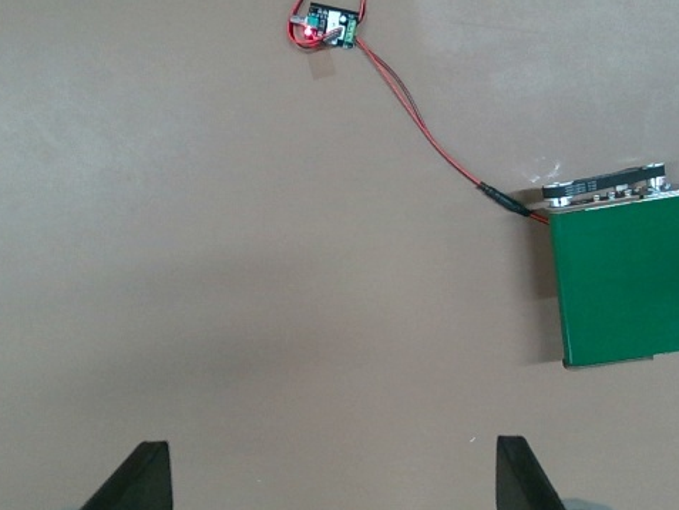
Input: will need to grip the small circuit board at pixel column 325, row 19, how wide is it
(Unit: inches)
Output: around 1.3 inches
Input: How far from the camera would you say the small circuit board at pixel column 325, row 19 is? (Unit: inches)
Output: around 20.9 inches
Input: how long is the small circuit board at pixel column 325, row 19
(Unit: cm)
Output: around 4.8 centimeters
